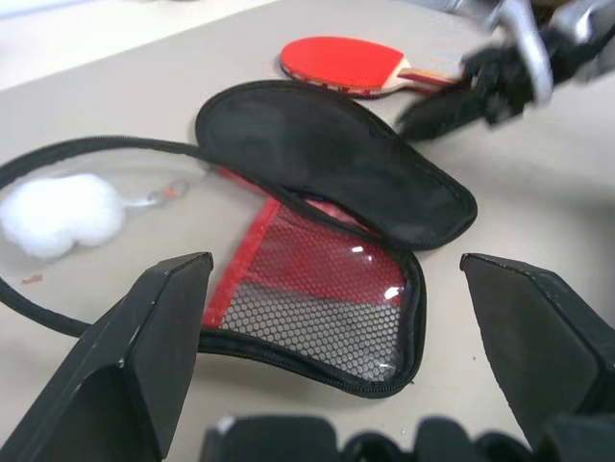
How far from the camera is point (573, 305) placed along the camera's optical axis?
0.219ft

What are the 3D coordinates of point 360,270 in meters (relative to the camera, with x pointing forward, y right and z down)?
(0.249, 0.035, 0.025)

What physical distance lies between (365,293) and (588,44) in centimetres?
22.6

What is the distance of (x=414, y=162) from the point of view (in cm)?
33.8

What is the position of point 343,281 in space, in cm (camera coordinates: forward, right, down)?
(24.2, 2.3, 3.1)

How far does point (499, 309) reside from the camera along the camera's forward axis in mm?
87

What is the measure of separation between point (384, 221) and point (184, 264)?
0.668 feet

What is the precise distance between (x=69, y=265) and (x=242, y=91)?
249 millimetres

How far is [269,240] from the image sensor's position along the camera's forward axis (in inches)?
9.93

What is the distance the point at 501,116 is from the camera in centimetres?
29.7

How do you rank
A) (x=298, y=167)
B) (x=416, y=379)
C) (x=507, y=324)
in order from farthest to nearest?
(x=298, y=167)
(x=416, y=379)
(x=507, y=324)

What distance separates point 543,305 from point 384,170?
0.264 meters

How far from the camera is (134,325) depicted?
0.210ft

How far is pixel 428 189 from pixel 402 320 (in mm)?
132

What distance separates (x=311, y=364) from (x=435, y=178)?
210 millimetres

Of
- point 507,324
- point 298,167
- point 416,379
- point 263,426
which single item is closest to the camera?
point 263,426

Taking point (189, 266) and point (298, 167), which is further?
point (298, 167)

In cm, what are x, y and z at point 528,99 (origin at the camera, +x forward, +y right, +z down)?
(27.7, 16.5, -10.0)

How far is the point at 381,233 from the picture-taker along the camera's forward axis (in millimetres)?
262

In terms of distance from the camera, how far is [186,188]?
28.8 cm

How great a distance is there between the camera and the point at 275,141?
13.21 inches

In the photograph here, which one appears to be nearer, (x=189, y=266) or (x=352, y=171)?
(x=189, y=266)

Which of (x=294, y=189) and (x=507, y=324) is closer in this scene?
(x=507, y=324)
